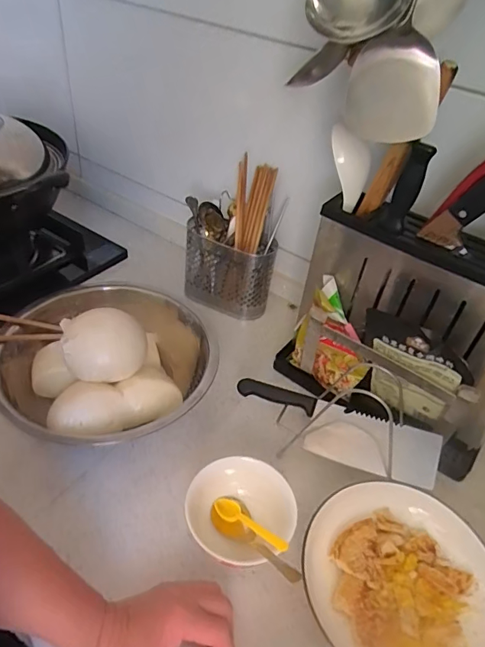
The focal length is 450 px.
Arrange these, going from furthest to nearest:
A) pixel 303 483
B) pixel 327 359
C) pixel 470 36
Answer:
pixel 470 36
pixel 327 359
pixel 303 483

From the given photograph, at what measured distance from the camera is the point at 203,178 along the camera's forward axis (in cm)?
115.6

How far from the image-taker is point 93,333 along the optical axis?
551mm

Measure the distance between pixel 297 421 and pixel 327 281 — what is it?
196 mm

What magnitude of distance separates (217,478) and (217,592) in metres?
0.12

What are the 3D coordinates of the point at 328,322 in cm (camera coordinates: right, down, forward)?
(11.2, -0.1, 59.1)

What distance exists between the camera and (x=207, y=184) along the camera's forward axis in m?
1.19

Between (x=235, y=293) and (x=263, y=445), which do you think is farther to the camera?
(x=235, y=293)

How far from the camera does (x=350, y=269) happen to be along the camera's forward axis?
1.926 ft

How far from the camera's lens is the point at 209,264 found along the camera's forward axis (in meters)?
0.75

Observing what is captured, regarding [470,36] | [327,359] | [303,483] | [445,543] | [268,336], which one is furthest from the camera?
[470,36]

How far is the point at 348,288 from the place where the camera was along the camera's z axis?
60.1 centimetres

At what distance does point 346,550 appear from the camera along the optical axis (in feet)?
1.57

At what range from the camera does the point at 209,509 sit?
501 millimetres

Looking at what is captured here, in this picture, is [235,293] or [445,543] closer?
[445,543]

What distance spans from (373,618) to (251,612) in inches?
4.72

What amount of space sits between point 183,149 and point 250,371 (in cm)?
57.1

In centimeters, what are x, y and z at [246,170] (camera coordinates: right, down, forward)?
(0.6, -24.8, 73.5)

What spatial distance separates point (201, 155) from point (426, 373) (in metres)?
0.76

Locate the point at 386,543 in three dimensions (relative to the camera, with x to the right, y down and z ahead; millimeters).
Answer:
(157, 240, 496)

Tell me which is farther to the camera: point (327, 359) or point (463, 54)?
point (463, 54)

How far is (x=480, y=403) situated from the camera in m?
0.59

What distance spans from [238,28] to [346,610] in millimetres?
691
